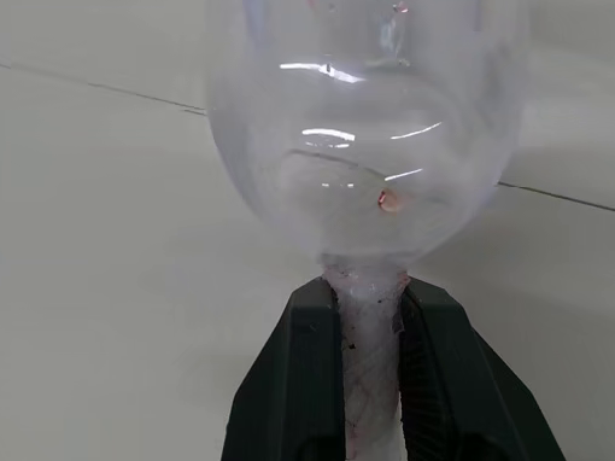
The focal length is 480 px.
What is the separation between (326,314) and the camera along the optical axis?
2.91 inches

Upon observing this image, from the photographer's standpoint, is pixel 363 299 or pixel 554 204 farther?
pixel 554 204

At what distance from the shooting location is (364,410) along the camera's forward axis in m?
0.08

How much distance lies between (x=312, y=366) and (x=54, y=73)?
193 millimetres

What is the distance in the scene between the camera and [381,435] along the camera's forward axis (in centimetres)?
8.2

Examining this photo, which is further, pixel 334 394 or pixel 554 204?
pixel 554 204

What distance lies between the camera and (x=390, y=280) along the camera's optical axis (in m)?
0.09

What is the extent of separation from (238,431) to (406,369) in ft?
0.10

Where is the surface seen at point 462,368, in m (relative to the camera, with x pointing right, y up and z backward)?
(0.022, -0.019, -0.065)

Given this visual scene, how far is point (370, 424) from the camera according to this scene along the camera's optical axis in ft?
0.27

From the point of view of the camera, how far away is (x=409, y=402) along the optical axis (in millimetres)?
75

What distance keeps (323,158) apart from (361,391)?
0.150 ft

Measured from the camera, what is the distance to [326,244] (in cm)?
9.5

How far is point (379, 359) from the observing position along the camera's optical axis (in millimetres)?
82

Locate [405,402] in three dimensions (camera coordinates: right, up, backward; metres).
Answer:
(0.016, -0.029, -0.078)

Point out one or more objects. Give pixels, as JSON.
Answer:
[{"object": "wine glass", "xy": [361, 123]}]
